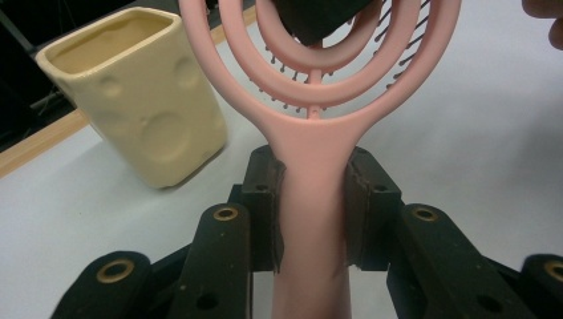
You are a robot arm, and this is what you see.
the surface at (229, 234) distance to camera: 65 millimetres
the surface at (88, 238) distance to camera: 222 millimetres
the surface at (39, 173) distance to camera: 289 millimetres
the surface at (393, 218) distance to camera: 74 millimetres
the surface at (388, 141) distance to camera: 233 millimetres
the surface at (335, 184) distance to camera: 88 millimetres
the surface at (333, 197) camera range: 89 millimetres
